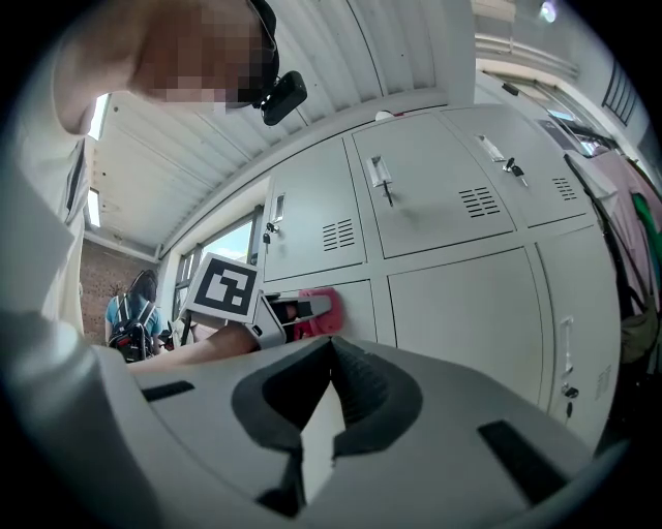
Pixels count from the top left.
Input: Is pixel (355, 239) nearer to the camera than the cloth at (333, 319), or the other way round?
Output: The cloth at (333, 319) is closest.
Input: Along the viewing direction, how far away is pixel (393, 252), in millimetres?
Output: 265 millimetres.
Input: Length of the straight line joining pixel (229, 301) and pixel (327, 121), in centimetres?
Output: Best guess: 160 centimetres.
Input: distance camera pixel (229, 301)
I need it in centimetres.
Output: Pixel (229, 301) sits about 13 centimetres away.
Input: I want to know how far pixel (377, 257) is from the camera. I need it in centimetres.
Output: Roughly 27 centimetres.
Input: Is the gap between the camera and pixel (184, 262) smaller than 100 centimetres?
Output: No
